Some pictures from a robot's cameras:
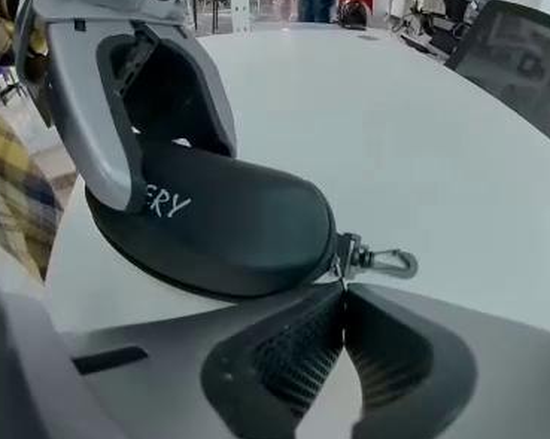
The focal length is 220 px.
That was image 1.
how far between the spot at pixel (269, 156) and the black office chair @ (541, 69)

73.8 cm

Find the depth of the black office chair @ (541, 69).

22.1 cm

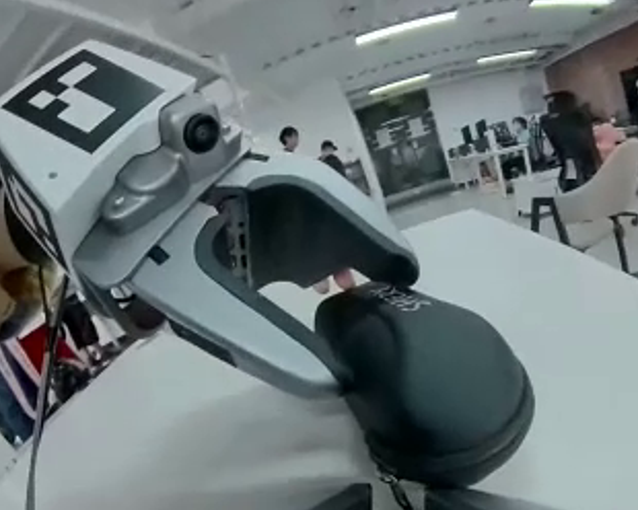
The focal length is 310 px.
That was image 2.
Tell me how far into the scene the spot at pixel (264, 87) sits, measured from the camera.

486.5 cm

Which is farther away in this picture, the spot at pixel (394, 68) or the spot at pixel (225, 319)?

the spot at pixel (394, 68)

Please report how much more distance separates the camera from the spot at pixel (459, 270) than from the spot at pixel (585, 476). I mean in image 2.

23.8 cm

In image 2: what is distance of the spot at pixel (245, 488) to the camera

14.0 cm

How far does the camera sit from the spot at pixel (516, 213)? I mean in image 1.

13.1 cm

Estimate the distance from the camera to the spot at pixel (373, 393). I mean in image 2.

10.0 cm

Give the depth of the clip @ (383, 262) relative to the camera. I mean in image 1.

13.9 cm

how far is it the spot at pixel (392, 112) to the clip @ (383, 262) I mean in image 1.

19.9 cm

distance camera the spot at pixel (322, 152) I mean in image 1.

20.3 cm

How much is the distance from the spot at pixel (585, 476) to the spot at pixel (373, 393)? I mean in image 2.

8.9 cm

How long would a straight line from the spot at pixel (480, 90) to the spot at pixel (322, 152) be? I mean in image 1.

36.5 cm

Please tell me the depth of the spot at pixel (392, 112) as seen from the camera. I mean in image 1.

22.9 cm

